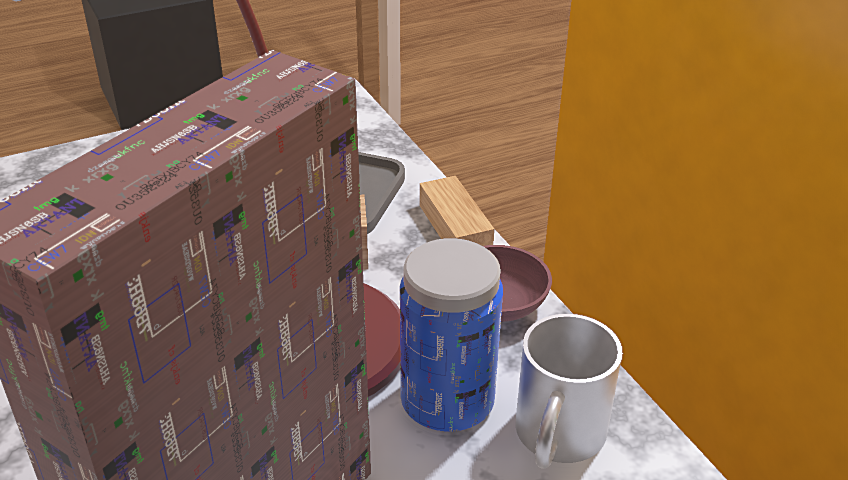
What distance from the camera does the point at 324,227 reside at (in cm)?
51.9

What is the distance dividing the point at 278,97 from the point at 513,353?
37.9cm

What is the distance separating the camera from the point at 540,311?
2.710 feet

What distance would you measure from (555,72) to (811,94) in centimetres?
209.9

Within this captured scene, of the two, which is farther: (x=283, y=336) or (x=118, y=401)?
(x=283, y=336)

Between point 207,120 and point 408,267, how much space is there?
234mm

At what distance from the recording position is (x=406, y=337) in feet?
2.22

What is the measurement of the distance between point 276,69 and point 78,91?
2.59 meters

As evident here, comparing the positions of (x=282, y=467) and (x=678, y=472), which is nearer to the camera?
(x=282, y=467)

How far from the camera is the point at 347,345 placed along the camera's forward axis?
0.59m

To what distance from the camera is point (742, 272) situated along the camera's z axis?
1096 millimetres

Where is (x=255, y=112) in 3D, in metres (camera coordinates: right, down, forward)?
(-0.082, -0.062, 0.464)

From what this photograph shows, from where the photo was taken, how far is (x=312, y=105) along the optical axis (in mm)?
471

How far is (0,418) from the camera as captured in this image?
725mm

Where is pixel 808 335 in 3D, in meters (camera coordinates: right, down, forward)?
(0.411, 0.102, 1.027)

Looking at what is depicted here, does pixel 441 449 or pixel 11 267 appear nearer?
pixel 11 267

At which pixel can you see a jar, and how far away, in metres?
(449, 333), 0.650 metres

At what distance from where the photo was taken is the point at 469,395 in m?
0.69
